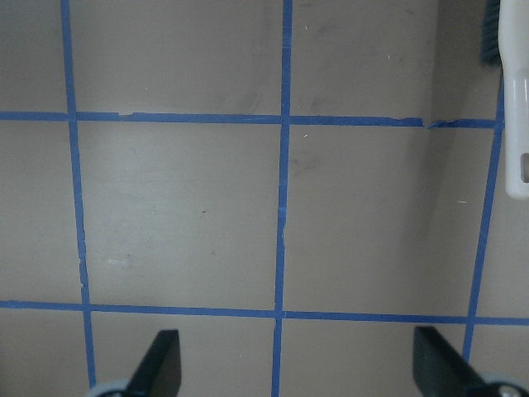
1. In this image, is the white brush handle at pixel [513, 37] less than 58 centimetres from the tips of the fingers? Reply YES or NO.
YES.
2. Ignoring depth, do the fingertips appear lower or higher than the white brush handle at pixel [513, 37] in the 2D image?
Lower.
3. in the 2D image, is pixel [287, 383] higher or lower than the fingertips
Lower.
